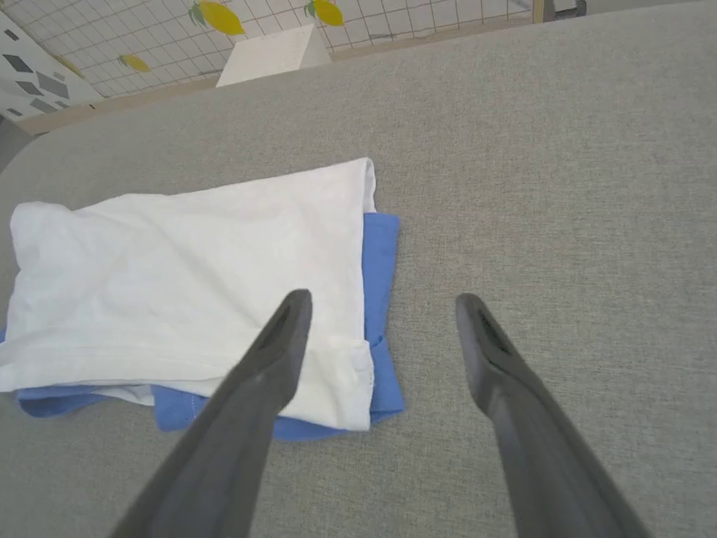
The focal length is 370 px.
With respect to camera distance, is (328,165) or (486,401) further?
(328,165)

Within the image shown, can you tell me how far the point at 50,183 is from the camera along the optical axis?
0.454 m

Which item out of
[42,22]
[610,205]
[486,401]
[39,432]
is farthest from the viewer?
[42,22]

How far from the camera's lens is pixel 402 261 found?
0.765 feet

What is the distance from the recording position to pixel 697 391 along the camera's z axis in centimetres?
15.9

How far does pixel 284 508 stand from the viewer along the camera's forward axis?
7.93 inches

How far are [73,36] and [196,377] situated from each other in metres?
1.205

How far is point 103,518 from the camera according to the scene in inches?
9.47

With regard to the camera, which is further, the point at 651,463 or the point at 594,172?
the point at 594,172

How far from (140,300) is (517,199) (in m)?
0.266

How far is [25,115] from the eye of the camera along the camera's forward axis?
132.7cm

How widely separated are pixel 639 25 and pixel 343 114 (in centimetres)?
24.2

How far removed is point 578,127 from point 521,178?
0.055 meters

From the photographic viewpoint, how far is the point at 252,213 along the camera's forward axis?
276 mm

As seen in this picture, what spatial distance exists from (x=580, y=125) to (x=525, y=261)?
0.108 m

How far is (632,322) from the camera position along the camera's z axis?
0.585ft

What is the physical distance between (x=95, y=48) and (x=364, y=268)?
121.0 centimetres

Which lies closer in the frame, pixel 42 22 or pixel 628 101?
pixel 628 101

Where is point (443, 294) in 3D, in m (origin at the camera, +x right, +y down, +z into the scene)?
(0.050, 0.015, 0.215)

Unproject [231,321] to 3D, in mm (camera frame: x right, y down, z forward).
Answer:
(-81, 34, 239)

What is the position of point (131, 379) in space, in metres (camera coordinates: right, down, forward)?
(-0.145, 0.071, 0.237)

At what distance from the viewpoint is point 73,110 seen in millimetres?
1258

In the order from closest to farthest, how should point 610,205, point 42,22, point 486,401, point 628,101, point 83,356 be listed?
point 486,401, point 610,205, point 628,101, point 83,356, point 42,22
